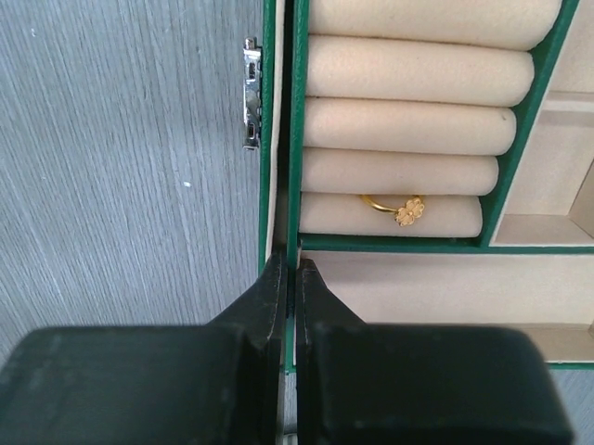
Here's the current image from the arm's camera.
### How far is the spot at pixel (122, 320) from where the picture was taken? No need to be exact.
Depth: 24 centimeters.

### How far is the spot at pixel (368, 155) from where the picture was taken? No need to be exact.
Depth: 14 centimeters.

### How far is the spot at pixel (7, 151) from where the picture was taken? No need to be exact.
Depth: 18 centimeters.

### How far is the spot at pixel (157, 129) from where the picture was taken? No need to be exact.
Depth: 18 centimeters.

### How far is the spot at pixel (566, 236) from where the picture was taken? No need to be exact.
Depth: 17 centimeters.

### How far is the spot at pixel (422, 302) from where the picture was taken? No need to be exact.
Depth: 20 centimeters.

### How far does the camera sit from the spot at pixel (277, 89)? No need to be exact.
12 centimeters.

### What's the length of the vector from the spot at pixel (277, 89) to the spot at pixel (566, 236)? No need to be exact.
Around 15 centimeters.

